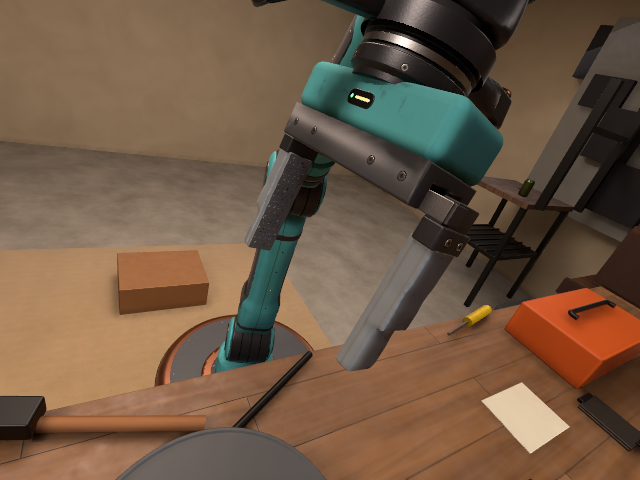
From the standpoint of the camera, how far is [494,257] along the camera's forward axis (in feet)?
8.59

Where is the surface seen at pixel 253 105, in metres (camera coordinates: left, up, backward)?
(0.810, 1.639, -4.134)

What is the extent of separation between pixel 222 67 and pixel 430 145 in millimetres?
4234

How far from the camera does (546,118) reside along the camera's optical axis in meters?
3.19

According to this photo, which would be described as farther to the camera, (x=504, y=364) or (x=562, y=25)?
(x=562, y=25)

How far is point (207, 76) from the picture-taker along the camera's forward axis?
3.74 metres

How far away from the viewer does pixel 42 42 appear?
300.4 centimetres

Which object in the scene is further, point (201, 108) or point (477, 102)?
point (201, 108)

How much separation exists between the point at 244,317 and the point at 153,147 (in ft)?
11.90

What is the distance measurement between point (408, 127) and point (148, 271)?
203.8cm

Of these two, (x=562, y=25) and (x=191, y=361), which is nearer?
(x=191, y=361)

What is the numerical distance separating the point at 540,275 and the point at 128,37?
457.0 centimetres

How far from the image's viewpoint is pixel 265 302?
876 millimetres

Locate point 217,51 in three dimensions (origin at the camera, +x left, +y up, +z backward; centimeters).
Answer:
(110.6, 203.4, -366.0)

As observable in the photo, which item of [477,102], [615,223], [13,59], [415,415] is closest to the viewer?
[477,102]

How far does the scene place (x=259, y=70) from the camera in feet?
12.98

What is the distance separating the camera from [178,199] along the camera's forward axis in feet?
10.33

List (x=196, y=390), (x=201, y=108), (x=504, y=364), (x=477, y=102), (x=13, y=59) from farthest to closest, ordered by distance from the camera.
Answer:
(x=201, y=108)
(x=13, y=59)
(x=504, y=364)
(x=196, y=390)
(x=477, y=102)

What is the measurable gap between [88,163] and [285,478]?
3.77 meters

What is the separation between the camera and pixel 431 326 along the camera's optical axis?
1.01 meters

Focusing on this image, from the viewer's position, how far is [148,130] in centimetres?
375.1

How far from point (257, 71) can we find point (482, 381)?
4.03 m

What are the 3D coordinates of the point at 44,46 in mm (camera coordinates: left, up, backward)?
(2455, 1724, -3023)
